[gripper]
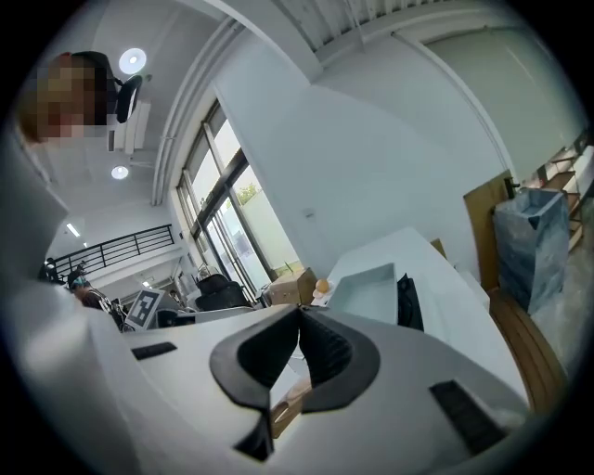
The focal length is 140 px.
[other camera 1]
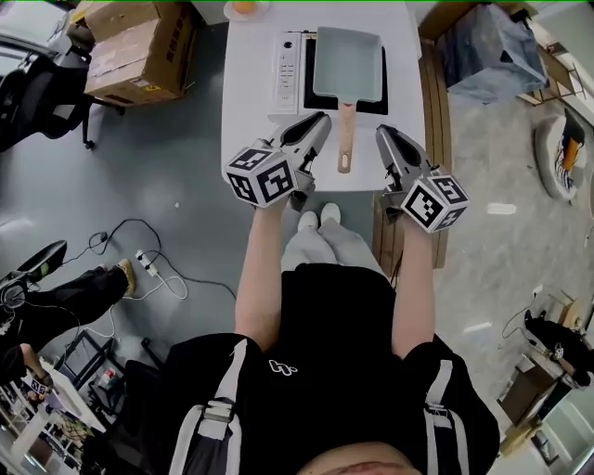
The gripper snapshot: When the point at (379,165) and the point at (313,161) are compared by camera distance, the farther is the point at (313,161).
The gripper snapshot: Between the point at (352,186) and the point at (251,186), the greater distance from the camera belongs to the point at (251,186).
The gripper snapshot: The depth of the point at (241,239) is 2.69 m.
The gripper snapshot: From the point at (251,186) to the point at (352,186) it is 1.69 m.
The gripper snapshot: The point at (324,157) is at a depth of 1.22 m.
